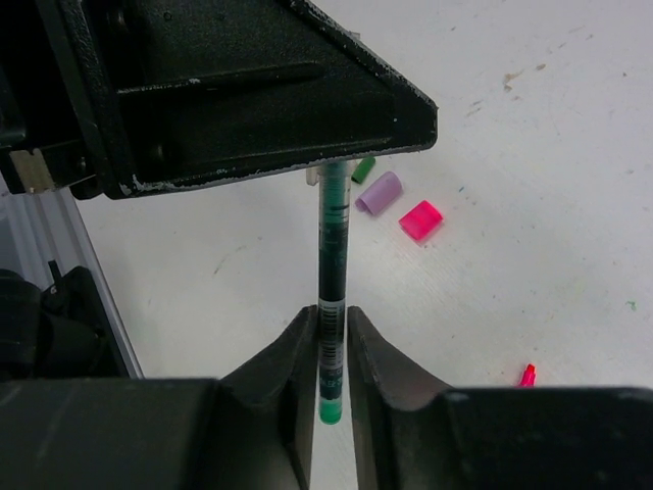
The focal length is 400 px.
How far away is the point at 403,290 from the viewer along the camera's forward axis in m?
0.346

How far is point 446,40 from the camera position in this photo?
431mm

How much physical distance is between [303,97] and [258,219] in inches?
12.80

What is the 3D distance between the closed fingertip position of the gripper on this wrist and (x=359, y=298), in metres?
0.208

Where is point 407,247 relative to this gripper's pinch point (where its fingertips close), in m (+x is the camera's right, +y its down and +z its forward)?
(0.066, -0.021, 0.210)

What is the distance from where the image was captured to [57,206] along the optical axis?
505 millimetres

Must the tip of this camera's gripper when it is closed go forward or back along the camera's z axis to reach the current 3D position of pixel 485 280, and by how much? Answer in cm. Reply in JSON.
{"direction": "forward", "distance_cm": 18.1}

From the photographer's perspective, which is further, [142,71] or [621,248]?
[621,248]

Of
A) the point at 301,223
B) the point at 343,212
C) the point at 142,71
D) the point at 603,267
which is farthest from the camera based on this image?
the point at 301,223

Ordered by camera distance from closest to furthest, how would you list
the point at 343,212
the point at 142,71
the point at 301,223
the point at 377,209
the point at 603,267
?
the point at 142,71, the point at 343,212, the point at 603,267, the point at 377,209, the point at 301,223

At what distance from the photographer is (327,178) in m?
0.124

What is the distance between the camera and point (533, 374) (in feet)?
0.942

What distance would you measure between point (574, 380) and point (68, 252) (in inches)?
20.85

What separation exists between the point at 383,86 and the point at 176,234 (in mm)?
388

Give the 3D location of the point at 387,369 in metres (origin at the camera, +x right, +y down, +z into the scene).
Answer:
(0.012, 0.026, 0.088)

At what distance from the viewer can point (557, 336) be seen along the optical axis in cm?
30.1

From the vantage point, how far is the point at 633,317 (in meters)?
0.291

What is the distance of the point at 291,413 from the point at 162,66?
8.0 cm

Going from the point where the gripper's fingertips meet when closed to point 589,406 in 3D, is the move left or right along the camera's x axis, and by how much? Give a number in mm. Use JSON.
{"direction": "right", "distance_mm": 22}

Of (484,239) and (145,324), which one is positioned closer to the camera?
(484,239)

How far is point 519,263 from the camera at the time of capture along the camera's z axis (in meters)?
0.327

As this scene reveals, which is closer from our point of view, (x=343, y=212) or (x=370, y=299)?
(x=343, y=212)

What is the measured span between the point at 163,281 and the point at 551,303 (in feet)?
1.201

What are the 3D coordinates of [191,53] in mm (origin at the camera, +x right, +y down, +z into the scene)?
(-33, -45, 91)

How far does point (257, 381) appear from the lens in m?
0.081

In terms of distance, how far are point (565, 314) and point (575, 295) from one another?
0.018 meters

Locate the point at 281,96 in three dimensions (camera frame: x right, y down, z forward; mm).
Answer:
(-13, -37, 96)
